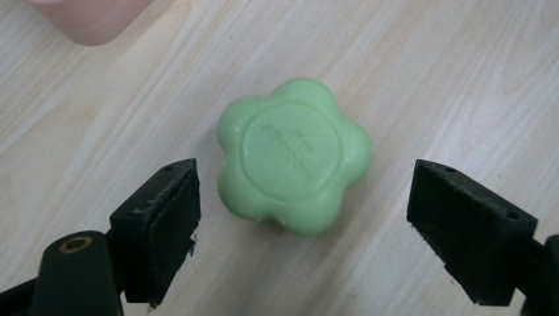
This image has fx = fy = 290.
depth of the pale green flower-shaped soap - 0.108 m
width of the pale green flower-shaped soap - 0.056 m
